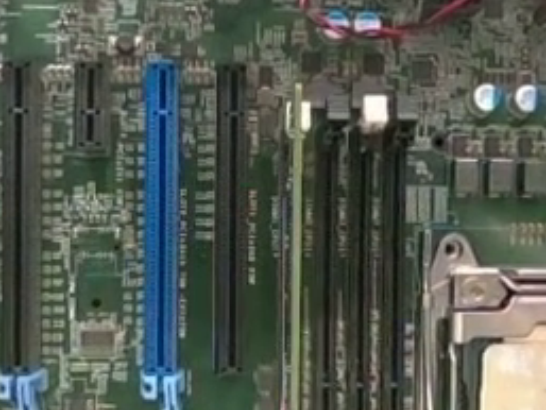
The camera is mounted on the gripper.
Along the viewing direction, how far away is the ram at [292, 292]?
24.9 centimetres
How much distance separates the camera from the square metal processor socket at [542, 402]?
24.8 centimetres
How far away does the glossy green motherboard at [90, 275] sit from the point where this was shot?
24.7 centimetres
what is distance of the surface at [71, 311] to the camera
24.6 centimetres
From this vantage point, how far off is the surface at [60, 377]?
24.5 centimetres
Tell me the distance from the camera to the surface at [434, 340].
25.1 centimetres
